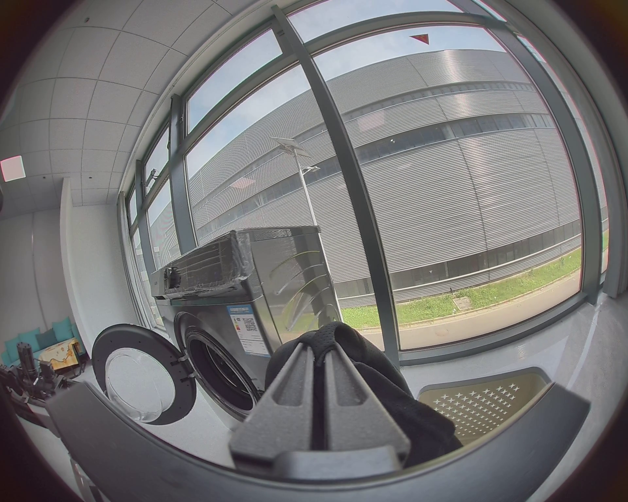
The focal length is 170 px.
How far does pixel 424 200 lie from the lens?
0.64m

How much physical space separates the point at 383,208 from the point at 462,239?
38.6 cm

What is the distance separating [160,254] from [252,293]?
252.3cm

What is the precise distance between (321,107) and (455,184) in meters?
0.70

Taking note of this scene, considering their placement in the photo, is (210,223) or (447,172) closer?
(447,172)

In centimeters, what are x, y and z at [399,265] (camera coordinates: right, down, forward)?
(38.8, 6.9, 73.0)

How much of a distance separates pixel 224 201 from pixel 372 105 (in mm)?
1144

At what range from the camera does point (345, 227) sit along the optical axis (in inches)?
31.89

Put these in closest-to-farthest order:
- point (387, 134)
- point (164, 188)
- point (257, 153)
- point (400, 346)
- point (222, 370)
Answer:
point (222, 370), point (387, 134), point (400, 346), point (257, 153), point (164, 188)

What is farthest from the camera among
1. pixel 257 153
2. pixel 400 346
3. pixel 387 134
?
pixel 257 153

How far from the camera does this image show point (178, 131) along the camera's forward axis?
1.27 metres

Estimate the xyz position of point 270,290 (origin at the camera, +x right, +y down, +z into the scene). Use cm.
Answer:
(-8.3, 7.5, 30.8)

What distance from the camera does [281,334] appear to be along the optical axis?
0.986 ft

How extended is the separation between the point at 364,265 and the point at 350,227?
0.636 ft

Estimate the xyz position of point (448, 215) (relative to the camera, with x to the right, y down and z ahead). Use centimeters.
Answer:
(57.8, -15.2, 61.1)

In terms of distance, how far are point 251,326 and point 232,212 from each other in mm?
1068

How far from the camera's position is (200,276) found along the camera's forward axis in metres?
0.30

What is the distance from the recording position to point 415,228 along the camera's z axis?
0.68 meters

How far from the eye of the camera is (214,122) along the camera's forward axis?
1.12 metres

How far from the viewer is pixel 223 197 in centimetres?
116.6

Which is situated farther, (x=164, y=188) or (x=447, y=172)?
(x=164, y=188)

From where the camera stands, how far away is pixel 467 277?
0.62 metres

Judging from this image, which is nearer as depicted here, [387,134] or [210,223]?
[387,134]
